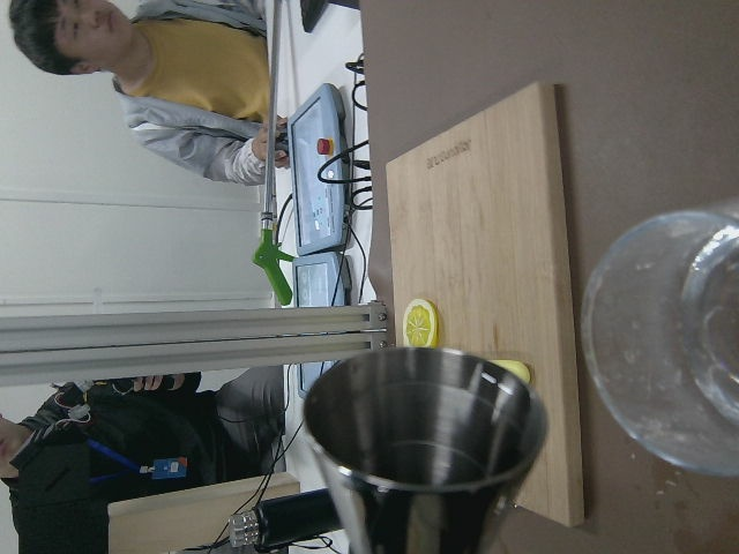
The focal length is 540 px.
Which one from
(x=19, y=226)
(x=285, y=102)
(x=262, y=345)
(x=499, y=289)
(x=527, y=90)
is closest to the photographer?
(x=527, y=90)

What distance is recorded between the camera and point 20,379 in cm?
47.6

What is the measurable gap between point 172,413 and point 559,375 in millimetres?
1379

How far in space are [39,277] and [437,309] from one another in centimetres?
214.1

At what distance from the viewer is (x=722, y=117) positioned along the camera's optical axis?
304mm

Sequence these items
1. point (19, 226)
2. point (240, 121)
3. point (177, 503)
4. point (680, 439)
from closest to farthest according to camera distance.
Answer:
point (680, 439), point (177, 503), point (240, 121), point (19, 226)

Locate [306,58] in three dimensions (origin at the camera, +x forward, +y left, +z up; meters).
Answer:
(1.130, 0.134, 0.467)

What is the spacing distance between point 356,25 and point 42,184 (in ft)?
5.938

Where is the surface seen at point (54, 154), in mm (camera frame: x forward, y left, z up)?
(2200, 1295, 519)

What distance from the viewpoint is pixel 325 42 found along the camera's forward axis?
3.413 ft

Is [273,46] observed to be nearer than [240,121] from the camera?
Yes

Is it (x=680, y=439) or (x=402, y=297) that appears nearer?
(x=680, y=439)

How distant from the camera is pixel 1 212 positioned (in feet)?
6.905

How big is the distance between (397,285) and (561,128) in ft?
0.827

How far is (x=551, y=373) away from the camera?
400mm

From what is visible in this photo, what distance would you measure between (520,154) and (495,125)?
1.62 inches

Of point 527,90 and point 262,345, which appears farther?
point 262,345

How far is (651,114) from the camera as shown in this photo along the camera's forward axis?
34.3cm

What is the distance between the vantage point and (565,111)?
405 millimetres

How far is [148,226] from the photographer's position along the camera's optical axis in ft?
7.720

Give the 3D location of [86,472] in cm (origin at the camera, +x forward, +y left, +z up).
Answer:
(104.1, 55.2, -37.4)

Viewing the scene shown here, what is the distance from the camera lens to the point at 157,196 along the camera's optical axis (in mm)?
2378

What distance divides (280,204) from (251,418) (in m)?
0.575
